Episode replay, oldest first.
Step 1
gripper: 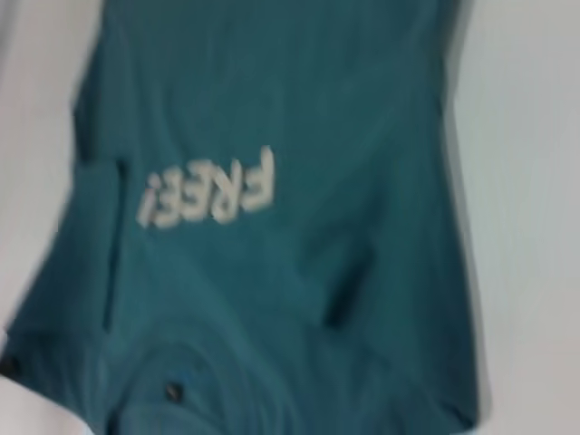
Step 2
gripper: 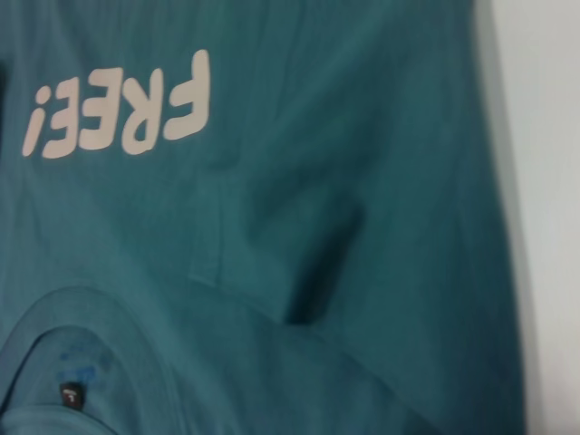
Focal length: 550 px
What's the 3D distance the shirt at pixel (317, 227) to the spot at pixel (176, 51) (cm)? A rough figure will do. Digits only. 15
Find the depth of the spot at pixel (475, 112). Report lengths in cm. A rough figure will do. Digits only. 21
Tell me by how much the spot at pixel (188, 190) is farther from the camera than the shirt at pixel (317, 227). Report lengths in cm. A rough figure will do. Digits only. 6
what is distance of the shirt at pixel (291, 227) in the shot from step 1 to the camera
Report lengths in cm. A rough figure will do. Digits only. 39
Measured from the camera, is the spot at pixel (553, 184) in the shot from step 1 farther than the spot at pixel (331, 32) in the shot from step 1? no
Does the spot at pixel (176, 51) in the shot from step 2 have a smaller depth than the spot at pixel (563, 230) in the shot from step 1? no
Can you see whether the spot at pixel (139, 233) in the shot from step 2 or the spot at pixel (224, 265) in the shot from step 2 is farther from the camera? spot at pixel (139, 233) in the shot from step 2
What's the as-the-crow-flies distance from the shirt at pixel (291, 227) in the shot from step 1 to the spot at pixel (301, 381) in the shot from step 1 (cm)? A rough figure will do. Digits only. 10
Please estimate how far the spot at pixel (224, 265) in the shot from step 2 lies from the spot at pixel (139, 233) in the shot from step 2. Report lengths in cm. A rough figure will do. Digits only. 7
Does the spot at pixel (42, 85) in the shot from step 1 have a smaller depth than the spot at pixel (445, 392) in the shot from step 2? no
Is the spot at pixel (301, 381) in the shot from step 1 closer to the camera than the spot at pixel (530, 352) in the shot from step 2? no
